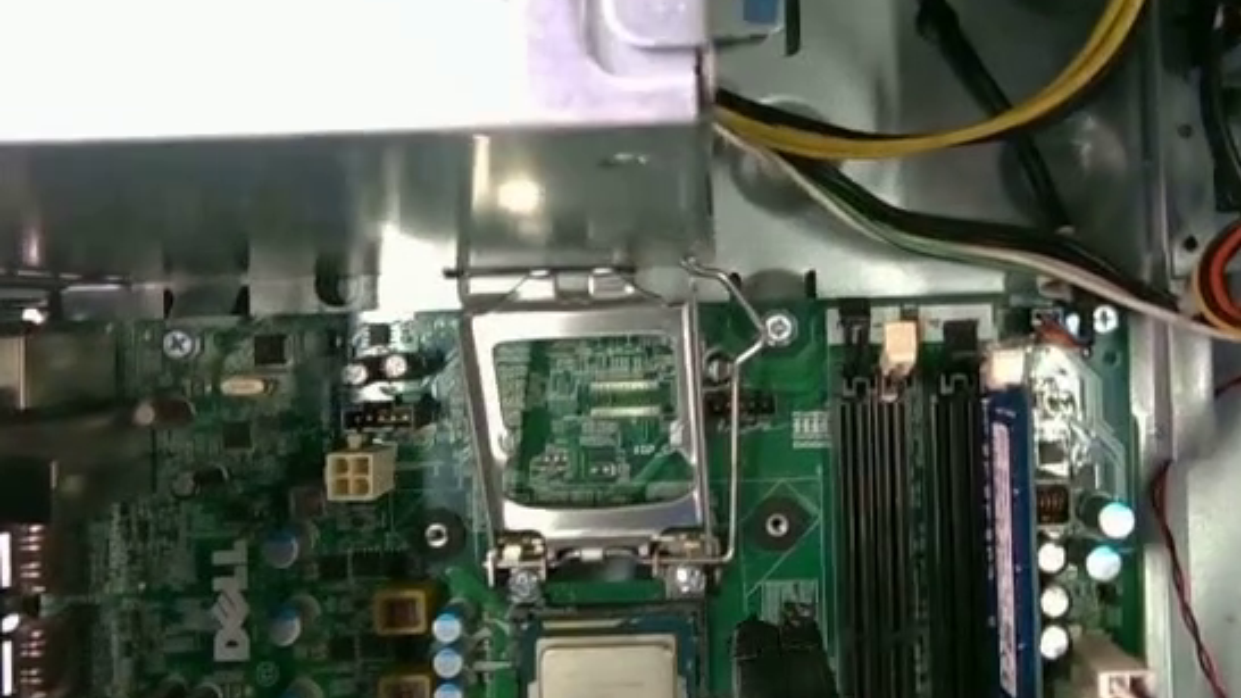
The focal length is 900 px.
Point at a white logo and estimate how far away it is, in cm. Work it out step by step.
Pixel: (230, 564)
Opposite edges: (230, 549), (230, 662)
Apparent size = 662 − 549 = 113 px
True size ≈ 2.5 cm
Depth = focal length × true size / apparent size = 900 × 2.5 / 113 = 19.9 cm
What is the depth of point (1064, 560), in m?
0.19
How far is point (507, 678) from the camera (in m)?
0.20
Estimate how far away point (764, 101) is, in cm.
21.4
